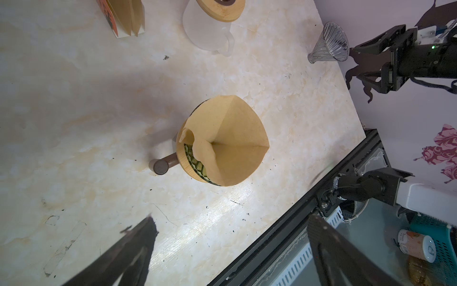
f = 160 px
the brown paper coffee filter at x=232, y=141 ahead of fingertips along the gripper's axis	0.138 m.
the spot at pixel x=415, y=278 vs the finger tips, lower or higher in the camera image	Lower.
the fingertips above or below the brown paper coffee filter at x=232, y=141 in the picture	Below.
